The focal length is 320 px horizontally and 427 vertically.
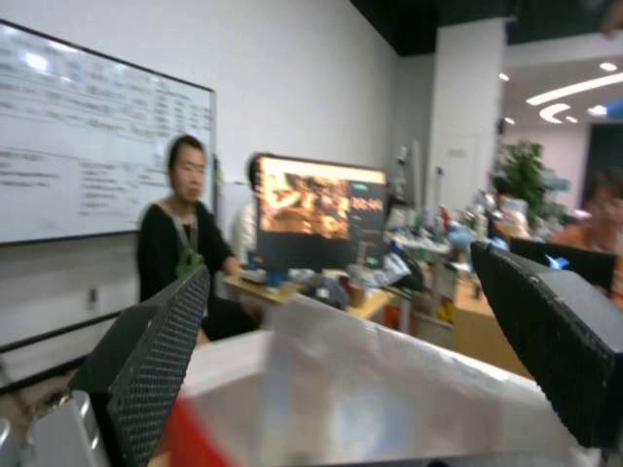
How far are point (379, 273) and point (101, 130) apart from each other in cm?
184.0

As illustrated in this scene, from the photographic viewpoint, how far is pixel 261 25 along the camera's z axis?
317.0 centimetres

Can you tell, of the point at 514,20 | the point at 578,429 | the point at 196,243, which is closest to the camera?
the point at 578,429

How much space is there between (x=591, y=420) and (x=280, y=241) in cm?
127.6

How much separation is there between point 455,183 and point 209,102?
13.318ft

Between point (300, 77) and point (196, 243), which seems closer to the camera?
point (196, 243)

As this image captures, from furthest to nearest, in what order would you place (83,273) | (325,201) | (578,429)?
1. (83,273)
2. (325,201)
3. (578,429)

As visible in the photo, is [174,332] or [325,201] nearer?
[174,332]

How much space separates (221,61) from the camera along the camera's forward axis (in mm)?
2826

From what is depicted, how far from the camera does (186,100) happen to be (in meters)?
2.467

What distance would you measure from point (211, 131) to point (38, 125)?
119.0 cm

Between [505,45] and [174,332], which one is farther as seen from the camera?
[505,45]

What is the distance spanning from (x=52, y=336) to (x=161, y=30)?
1764 millimetres

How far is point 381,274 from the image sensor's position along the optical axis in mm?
1490

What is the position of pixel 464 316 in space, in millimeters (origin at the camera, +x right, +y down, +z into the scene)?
(653, 247, 1340)

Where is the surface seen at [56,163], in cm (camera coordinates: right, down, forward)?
(-147.4, -32.8, 181.4)

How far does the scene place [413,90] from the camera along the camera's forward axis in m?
5.778

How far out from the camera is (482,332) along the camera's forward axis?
1.297 metres

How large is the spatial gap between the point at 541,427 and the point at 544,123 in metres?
6.057

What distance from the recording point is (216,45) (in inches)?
108.67

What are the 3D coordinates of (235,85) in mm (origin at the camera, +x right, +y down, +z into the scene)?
(-713, -1083, 2975)

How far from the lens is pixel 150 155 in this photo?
2.266 metres

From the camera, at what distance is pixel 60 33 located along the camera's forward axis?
185.5cm
